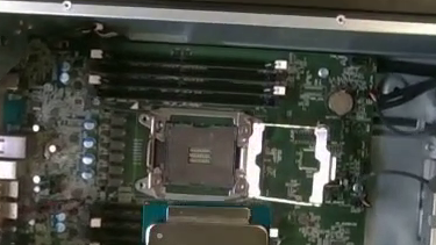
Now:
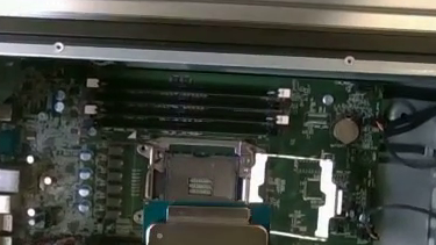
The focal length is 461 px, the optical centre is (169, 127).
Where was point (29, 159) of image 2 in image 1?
[35, 128]
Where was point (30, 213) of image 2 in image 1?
[36, 180]
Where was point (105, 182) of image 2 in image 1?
[107, 151]
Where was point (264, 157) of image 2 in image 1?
[261, 126]
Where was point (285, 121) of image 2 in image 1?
[282, 92]
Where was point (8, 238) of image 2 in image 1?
[14, 204]
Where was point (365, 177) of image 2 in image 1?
[359, 148]
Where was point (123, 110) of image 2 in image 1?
[126, 82]
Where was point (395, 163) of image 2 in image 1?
[388, 134]
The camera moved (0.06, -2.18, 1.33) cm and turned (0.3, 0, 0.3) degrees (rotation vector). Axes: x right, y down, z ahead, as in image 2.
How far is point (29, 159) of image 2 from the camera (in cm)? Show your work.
Match in image 1: (35, 128)
Lens distortion: small
Without the rotation = (35, 128) rotated by (-0.3, 0, -0.3) degrees = (35, 131)
Parallax in y = 131 - 159 = -28 px
Pixels from centre = 131 - 127 = 4 px
Depth = (focal length × move down - pixels from centre × move ahead) / parallax = (461 × (-2.18) - 4 × 1.33) / (-28) = (-1004.98 - 5.32) / (-28) = -1010.3 / (-28) = 36.1 cm
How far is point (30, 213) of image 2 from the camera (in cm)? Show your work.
Match in image 1: (36, 180)
Lens distortion: small
Without the rotation = (36, 180) rotated by (-0.3, 0, -0.3) degrees = (36, 183)
Parallax in y = 183 - 213 = -30 px
Pixels from centre = 183 - 127 = 56 px
Depth = (focal length × move down - pixels from centre × move ahead) / parallax = (461 × (-2.18) - 56 × 1.33) / (-30) = (-1004.98 - 74.48) / (-30) = -1079.46 / (-30) = 36.0 cm
